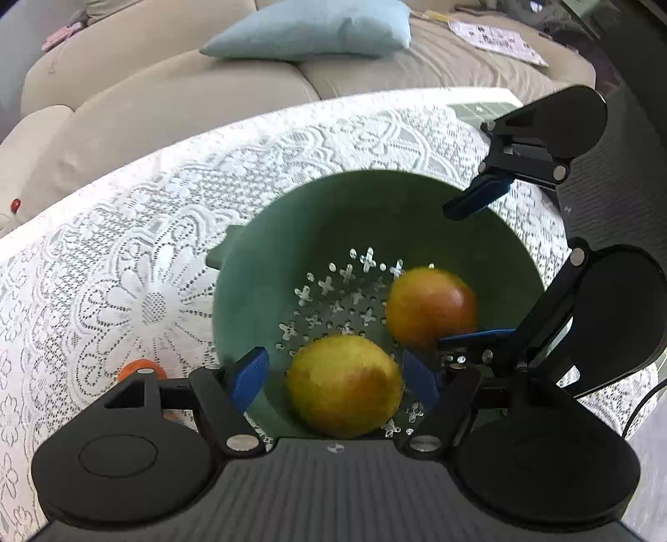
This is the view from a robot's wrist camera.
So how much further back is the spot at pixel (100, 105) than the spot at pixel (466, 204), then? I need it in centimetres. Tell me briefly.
Depth difference is 37.5cm.

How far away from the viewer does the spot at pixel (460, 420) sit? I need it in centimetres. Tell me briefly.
That's 6.8cm.

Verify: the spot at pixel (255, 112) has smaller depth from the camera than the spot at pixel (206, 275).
no

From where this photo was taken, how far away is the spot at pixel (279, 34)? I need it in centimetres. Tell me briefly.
I'd say 48.6cm.

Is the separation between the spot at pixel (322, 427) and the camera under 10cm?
no

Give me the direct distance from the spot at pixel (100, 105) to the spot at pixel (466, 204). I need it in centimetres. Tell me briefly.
They're about 90.8cm apart.

